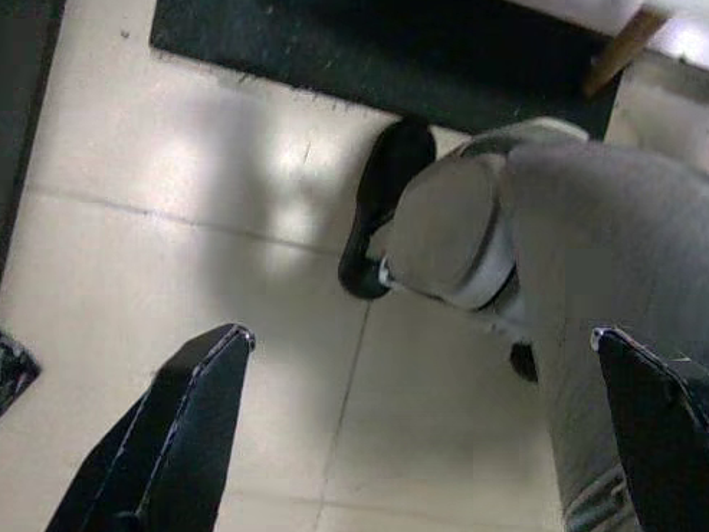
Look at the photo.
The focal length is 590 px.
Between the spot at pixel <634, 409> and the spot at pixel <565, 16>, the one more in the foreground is the spot at pixel <634, 409>.
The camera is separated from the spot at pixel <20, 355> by 62.8 cm.
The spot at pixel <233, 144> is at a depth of 60.9 cm.
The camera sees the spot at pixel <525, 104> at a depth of 60.5 cm.
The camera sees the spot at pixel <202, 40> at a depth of 57.4 cm.
